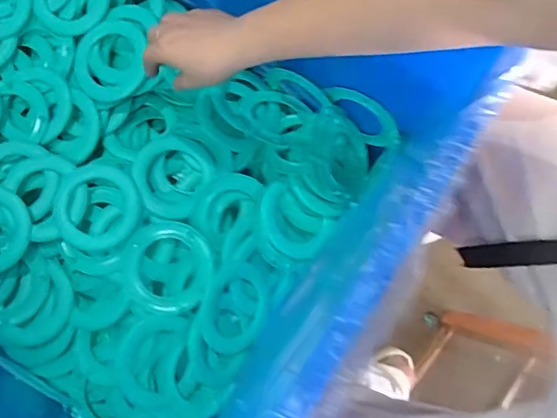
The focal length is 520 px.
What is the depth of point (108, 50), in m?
0.678
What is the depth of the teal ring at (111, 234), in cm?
64.5
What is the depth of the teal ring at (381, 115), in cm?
64.8
